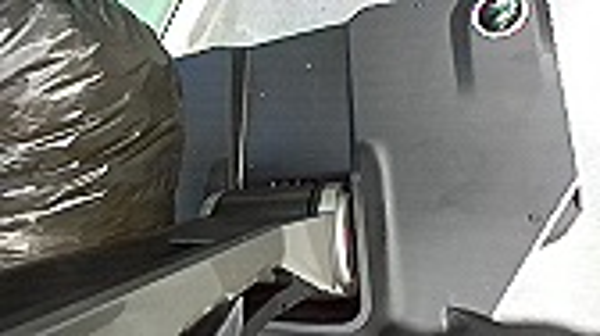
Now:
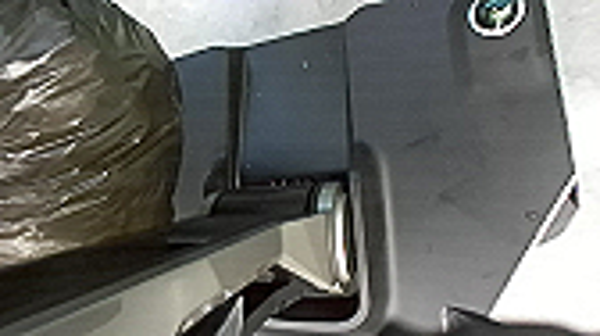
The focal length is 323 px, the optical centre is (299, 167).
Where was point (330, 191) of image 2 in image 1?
[332, 192]
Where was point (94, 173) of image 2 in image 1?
[94, 166]
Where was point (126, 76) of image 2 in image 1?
[127, 70]
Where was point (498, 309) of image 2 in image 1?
[501, 308]
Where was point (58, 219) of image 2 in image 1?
[58, 213]
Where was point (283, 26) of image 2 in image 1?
[287, 26]
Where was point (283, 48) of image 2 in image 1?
[287, 48]
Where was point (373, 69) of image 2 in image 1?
[376, 70]
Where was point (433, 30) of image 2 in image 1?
[437, 31]
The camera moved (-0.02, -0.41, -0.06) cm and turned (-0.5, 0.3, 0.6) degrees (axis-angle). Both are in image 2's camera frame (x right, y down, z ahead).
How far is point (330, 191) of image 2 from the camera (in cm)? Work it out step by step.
Match in image 1: (332, 192)
Lens distortion: small
Corrected for the turn = (332, 192) rotated by (0.5, -0.3, -0.6) degrees = (331, 189)
Disparity in y = 189 - 191 = -2 px, too small to triangulate
Depth by eye ≈ 35.5 cm
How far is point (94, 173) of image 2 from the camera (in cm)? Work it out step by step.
Match in image 1: (94, 166)
Lens distortion: small
Corrected for the turn = (94, 166) rotated by (0.5, -0.3, -0.6) degrees = (92, 165)
Disparity in y = 165 - 173 = -8 px, too small to triangulate
Depth by eye ≈ 24.9 cm
